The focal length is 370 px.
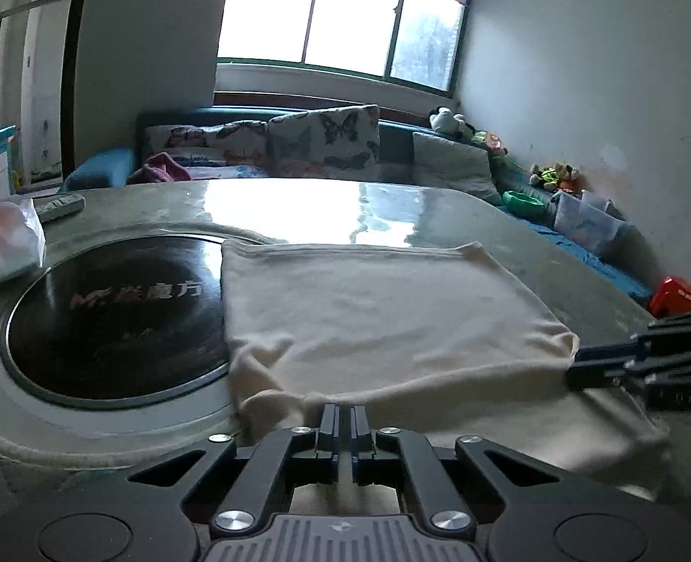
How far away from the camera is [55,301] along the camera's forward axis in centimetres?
22.1

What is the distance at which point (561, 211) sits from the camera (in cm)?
184.3

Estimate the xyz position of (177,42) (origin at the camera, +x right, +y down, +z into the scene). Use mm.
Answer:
(-812, -1215, 1425)

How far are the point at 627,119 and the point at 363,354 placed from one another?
2.31 meters

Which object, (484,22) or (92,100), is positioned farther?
(484,22)

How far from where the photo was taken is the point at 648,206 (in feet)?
4.96

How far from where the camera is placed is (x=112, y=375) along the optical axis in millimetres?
176

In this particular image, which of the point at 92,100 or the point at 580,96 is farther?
the point at 580,96

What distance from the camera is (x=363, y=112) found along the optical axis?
183.9 cm

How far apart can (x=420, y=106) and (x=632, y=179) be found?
5.648ft

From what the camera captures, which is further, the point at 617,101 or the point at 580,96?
the point at 580,96

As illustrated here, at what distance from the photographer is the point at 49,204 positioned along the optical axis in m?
0.35

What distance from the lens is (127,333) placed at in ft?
0.69

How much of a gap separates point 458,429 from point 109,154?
160.0 cm

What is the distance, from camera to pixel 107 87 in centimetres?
136.1

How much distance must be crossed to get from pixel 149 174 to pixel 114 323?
127.0 centimetres

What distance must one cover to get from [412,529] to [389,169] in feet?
7.08

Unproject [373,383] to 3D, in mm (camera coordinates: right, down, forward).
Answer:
(15, 56, 199)

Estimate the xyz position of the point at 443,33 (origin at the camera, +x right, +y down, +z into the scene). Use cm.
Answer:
(81.4, -211.0, 253.2)

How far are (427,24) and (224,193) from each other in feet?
9.57

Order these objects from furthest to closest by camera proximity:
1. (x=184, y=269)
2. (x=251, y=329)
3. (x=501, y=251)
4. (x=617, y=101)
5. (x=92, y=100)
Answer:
1. (x=617, y=101)
2. (x=92, y=100)
3. (x=501, y=251)
4. (x=184, y=269)
5. (x=251, y=329)

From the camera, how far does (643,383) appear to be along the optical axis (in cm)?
15.6

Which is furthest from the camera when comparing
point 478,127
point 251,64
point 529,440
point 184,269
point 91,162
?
point 478,127
